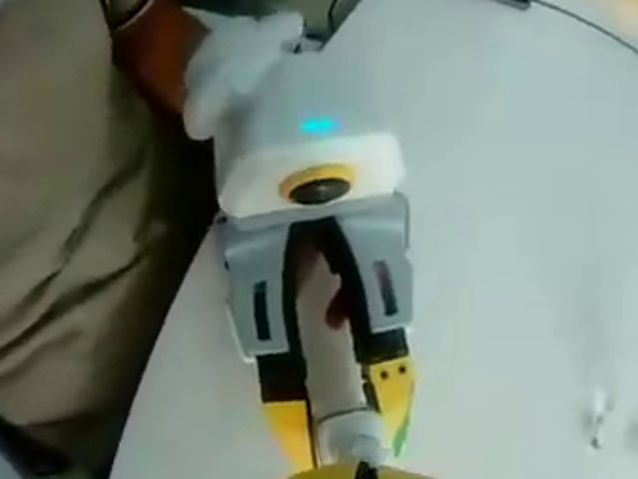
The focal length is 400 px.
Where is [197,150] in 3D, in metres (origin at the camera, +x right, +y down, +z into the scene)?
(-0.110, -0.081, 0.349)

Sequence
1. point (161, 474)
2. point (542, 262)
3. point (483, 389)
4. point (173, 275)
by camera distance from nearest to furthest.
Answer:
point (161, 474)
point (483, 389)
point (542, 262)
point (173, 275)

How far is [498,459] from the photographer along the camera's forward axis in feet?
0.715

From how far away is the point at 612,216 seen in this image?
27.9 centimetres

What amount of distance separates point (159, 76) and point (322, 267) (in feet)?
0.708

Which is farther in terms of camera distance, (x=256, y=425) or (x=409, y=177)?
(x=409, y=177)

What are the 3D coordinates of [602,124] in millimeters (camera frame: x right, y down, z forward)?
(269, -121, 310)

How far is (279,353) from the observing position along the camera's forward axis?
0.564ft

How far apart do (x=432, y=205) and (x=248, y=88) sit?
17.4cm

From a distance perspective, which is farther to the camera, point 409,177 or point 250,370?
point 409,177

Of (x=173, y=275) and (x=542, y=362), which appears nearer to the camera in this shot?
(x=542, y=362)

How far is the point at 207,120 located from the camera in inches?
5.20

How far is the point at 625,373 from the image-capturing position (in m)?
0.238

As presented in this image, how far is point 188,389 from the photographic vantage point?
0.722ft

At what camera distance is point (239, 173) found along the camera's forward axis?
0.128 metres

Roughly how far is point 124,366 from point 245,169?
20.8 centimetres

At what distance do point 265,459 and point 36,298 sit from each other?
18.4 cm

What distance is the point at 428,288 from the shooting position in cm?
25.0

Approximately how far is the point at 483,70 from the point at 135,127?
29.4cm

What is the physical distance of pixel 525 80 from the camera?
313mm

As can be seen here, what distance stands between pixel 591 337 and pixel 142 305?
1.098 ft

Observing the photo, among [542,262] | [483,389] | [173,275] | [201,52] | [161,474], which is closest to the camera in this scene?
[201,52]

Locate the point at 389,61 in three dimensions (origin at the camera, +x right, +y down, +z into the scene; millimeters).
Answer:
(53, -146, 304)
